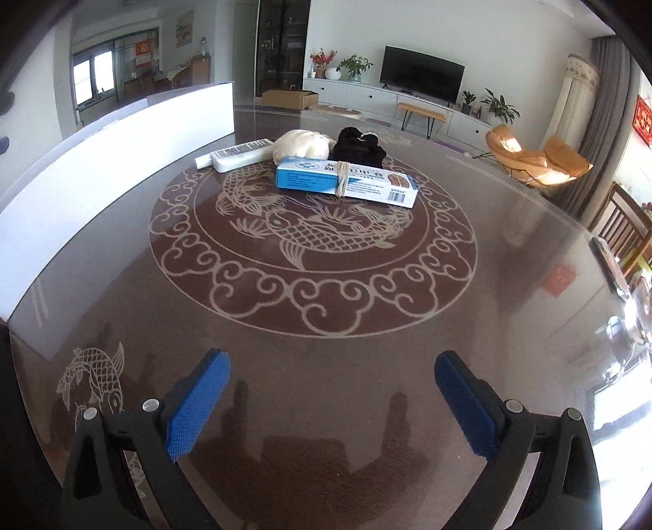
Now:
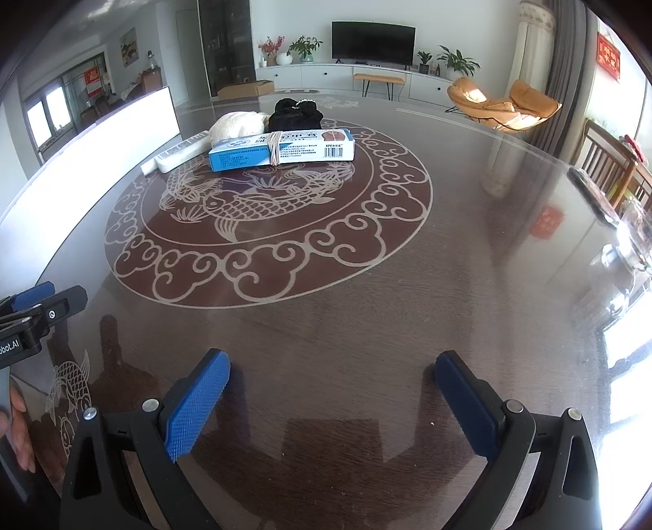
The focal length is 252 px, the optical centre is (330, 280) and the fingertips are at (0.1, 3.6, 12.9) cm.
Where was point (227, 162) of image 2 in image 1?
[294, 182]
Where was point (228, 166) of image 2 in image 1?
[293, 186]
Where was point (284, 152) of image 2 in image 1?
[351, 187]
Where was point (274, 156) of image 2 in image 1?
[341, 188]
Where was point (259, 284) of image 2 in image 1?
[327, 318]
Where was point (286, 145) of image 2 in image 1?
[355, 181]
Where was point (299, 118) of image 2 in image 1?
[366, 153]
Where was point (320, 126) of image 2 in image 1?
[381, 163]
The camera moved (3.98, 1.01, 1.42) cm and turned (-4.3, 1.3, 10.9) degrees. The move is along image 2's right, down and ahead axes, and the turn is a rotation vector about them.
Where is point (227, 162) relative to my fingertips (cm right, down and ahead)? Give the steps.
Match in image 1: (294, 182)
Lens distortion: too large to triangulate
Depth ≈ 21.3 cm
Right of the camera ≈ -10.0 cm
Down from the camera ≈ -11.6 cm
From the fingertips = (right, down, depth) - fingertips = (-10.0, -11.6, 21.3) - (0.1, 3.6, 12.9) = (-10.1, -15.2, 8.4) cm
Is that point where the fingertips would close? no
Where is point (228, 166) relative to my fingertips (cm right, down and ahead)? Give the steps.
Match in image 1: (293, 186)
Lens distortion: too large to triangulate
Depth ≈ 21.6 cm
Right of the camera ≈ -10.0 cm
Down from the camera ≈ -11.2 cm
From the fingertips = (right, down, depth) - fingertips = (-10.0, -11.2, 21.6) - (0.1, 3.6, 12.9) = (-10.1, -14.8, 8.7) cm
Is that point where the fingertips would close? no
